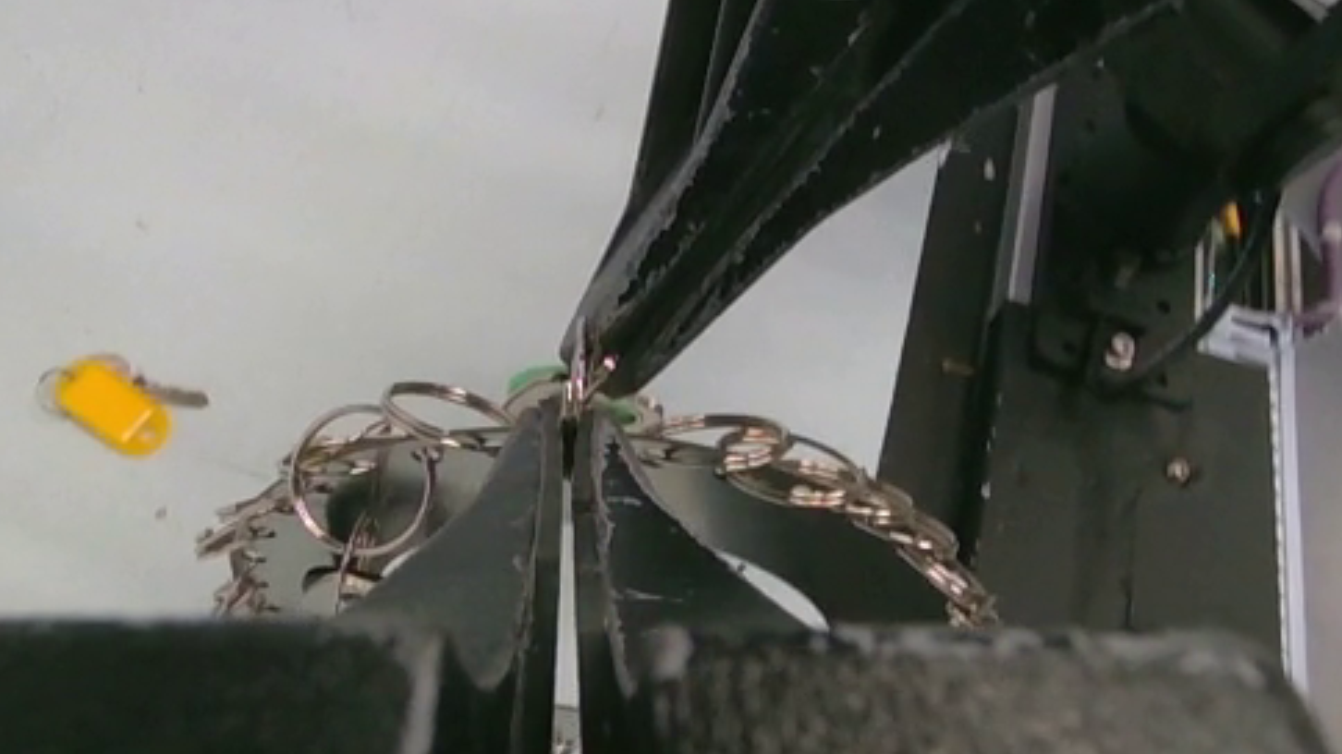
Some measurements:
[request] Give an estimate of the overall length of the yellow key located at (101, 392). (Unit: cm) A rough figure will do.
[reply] 5
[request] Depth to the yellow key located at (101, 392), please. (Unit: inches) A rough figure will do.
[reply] 16
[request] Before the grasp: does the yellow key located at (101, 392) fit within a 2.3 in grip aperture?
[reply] Yes
